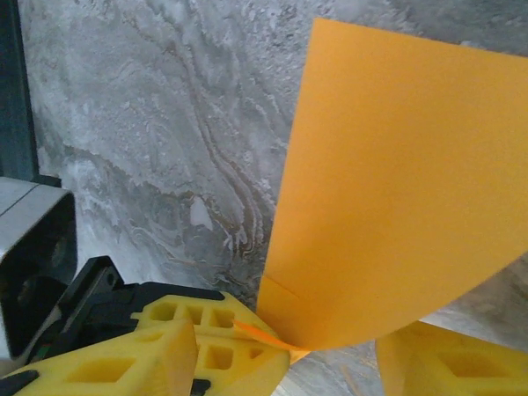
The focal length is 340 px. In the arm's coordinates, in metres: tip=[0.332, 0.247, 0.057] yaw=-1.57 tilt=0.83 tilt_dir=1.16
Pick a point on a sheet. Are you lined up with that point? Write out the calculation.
Sheet: at (414, 194)
Going straight down, the gripper lands at: (357, 295)
Offset right in the picture ~ 0.019 m
Offset up in the picture ~ 0.036 m
Picture right, in the arm's axes = (cos(yaw), sin(yaw)) = (cos(-1.57), sin(-1.57)) = (0.001, -1.000)
Picture up, in the arm's axes = (-sin(yaw), cos(yaw)) = (1.000, 0.001)
Move = offset right * picture right + offset up * picture up = 0.019 * (0.001, -1.000) + 0.036 * (1.000, 0.001) = (0.036, -0.019) m
New position = tip + move = (0.332, 0.247) + (0.036, -0.019) = (0.368, 0.228) m
Length of the move = sqrt(0.036**2 + (-0.019)**2) = 0.041 m
Lined up (within 0.02 m)? 0.041 >= 0.02, so no
